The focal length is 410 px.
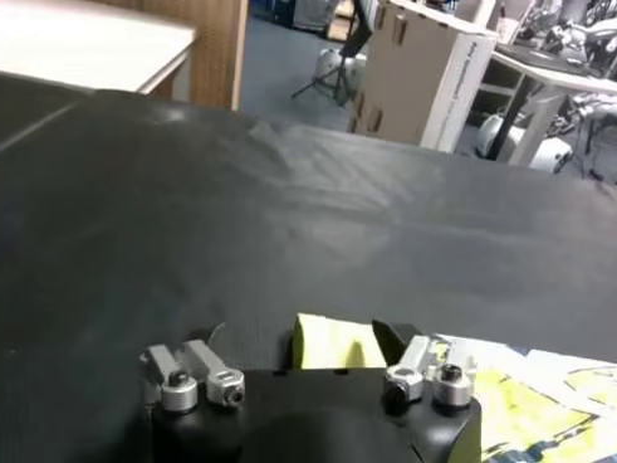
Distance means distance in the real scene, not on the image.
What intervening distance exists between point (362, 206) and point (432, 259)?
8.4 cm

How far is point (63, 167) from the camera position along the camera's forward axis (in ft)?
1.131

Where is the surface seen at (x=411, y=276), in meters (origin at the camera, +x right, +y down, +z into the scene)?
(0.079, 0.035, 0.325)

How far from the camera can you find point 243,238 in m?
0.319

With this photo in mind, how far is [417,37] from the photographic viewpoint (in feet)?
4.145

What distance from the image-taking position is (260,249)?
312 millimetres

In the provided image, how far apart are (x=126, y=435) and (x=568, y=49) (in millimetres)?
2896

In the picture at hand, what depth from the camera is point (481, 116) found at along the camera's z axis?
363.3 cm

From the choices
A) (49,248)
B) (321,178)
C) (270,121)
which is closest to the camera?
(49,248)

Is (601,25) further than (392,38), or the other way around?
(601,25)

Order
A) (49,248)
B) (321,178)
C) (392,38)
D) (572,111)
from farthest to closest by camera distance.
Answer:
(572,111) → (392,38) → (321,178) → (49,248)

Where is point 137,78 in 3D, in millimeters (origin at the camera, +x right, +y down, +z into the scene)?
(-261, -232, 611)

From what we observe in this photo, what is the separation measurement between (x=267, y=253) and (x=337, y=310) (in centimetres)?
7.0

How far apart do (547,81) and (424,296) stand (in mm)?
1228

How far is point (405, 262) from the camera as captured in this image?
33.8 cm

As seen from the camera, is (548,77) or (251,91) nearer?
(548,77)

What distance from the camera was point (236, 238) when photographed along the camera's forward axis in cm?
31.7

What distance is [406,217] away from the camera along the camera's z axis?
39.7 centimetres

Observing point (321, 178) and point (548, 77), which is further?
point (548, 77)

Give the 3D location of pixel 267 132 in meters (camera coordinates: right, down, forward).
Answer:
(-0.050, -0.118, 0.492)

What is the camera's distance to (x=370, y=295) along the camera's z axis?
297 mm

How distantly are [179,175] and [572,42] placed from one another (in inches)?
107.45

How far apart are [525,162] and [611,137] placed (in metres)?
3.336
